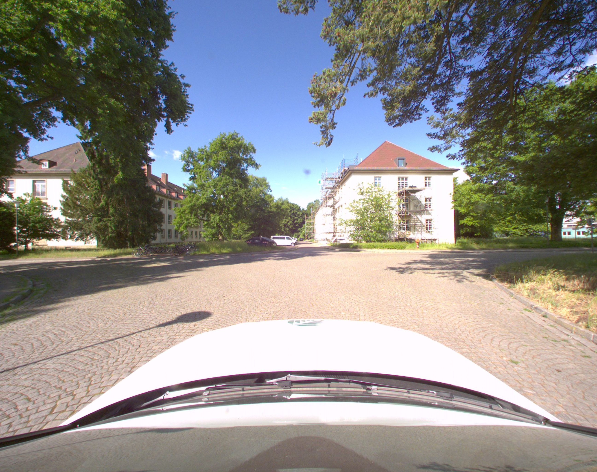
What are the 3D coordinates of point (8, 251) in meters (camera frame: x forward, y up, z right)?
(24.42, -1.84, -32.11)

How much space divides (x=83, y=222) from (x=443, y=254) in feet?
122

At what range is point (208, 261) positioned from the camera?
50.9 ft

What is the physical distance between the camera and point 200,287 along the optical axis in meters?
7.14

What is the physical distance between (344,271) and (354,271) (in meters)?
0.46

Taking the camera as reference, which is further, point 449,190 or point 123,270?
point 449,190

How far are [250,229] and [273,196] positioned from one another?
14.1 m

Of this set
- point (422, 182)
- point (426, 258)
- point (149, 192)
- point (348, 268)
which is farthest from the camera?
point (422, 182)

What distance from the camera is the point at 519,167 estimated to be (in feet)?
18.1

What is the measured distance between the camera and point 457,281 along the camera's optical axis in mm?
7719

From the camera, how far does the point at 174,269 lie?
11.7 m

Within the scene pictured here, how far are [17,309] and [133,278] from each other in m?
3.92

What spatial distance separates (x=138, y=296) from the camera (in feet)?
20.7

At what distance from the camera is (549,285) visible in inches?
216

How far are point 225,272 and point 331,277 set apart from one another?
4.96m

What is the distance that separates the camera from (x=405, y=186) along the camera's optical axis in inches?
1429

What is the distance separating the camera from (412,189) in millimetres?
32831

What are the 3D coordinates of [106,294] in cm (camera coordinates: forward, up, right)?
(677, -178, -595)

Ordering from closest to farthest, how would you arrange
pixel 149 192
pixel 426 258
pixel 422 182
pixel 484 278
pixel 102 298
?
pixel 102 298 < pixel 484 278 < pixel 426 258 < pixel 149 192 < pixel 422 182

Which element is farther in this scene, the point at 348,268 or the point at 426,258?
the point at 426,258

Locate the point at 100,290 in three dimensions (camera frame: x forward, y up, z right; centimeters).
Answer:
(749, -184, -678)

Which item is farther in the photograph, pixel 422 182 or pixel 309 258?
pixel 422 182

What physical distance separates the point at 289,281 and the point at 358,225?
2323cm
